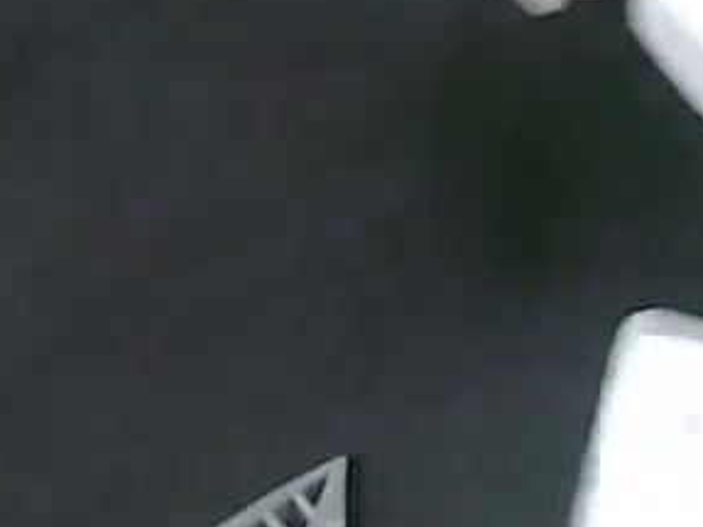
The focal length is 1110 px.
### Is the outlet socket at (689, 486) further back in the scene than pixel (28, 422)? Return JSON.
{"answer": false}

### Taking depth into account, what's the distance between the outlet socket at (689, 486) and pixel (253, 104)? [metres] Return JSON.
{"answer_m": 0.080}

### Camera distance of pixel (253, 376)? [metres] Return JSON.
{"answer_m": 0.166}

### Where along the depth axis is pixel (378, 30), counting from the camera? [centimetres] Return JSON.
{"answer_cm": 15.6}

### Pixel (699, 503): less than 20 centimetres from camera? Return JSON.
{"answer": true}

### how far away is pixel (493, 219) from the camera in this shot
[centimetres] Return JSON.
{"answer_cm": 15.5}

